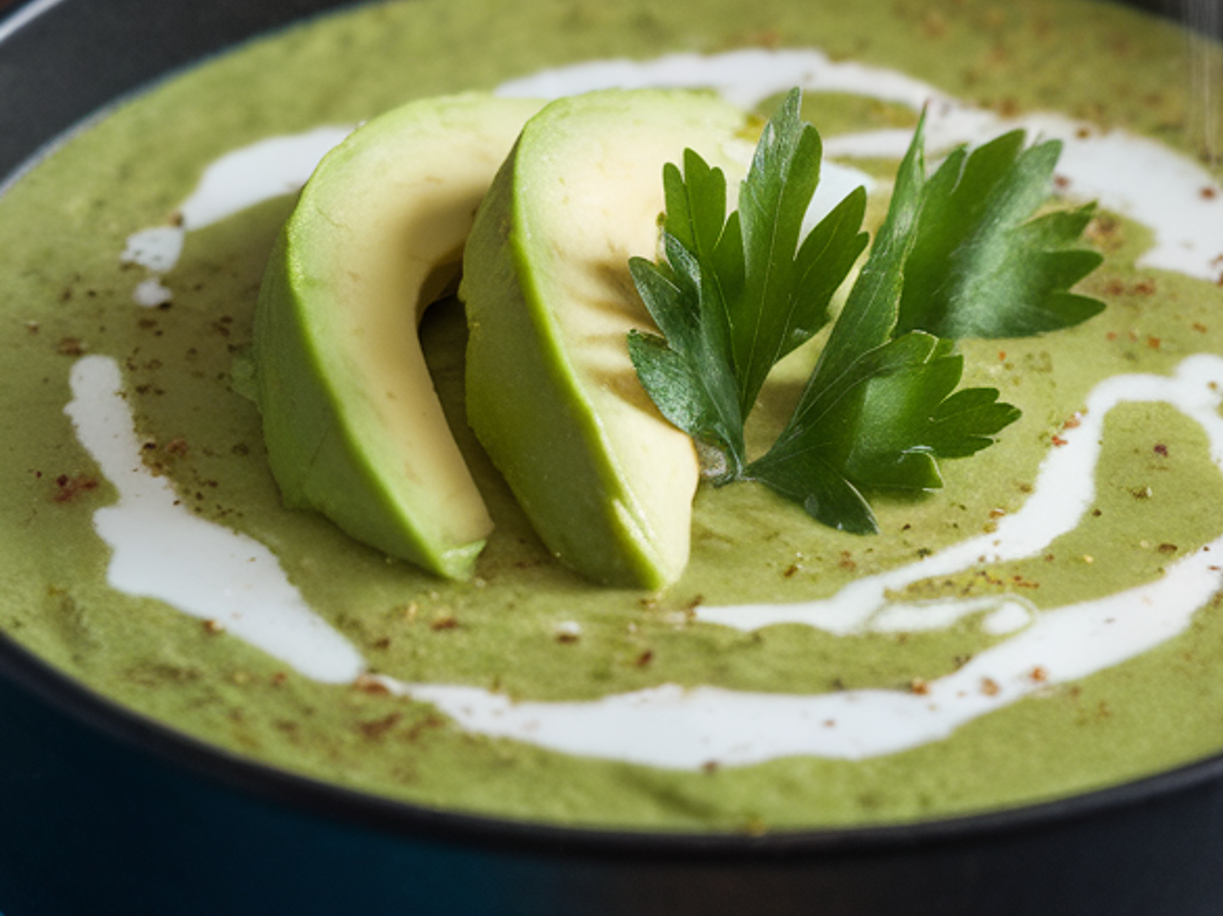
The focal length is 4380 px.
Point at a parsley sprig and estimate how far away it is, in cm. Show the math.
Location: (877, 330)
Edges: (641, 380), (1090, 215)
Span in the image = √((1090 − 641)² + (380 − 215)²) = 478 px
Physical span ≈ 5.8 cm
Distance from the camera = focal length × physical span / span in the image = 4380 × 5.8 / 478 = 53.1 cm
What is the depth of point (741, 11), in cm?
64.1
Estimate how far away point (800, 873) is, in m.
0.450
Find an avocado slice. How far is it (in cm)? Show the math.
Location: (587, 324)
Edges: (581, 572), (593, 90)
Span in the image = √((593 − 581)² + (572 − 90)²) = 482 px
Physical span ≈ 5.7 cm
Distance from the camera = focal length × physical span / span in the image = 4380 × 5.7 / 482 = 51.8 cm
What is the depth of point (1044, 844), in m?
0.454
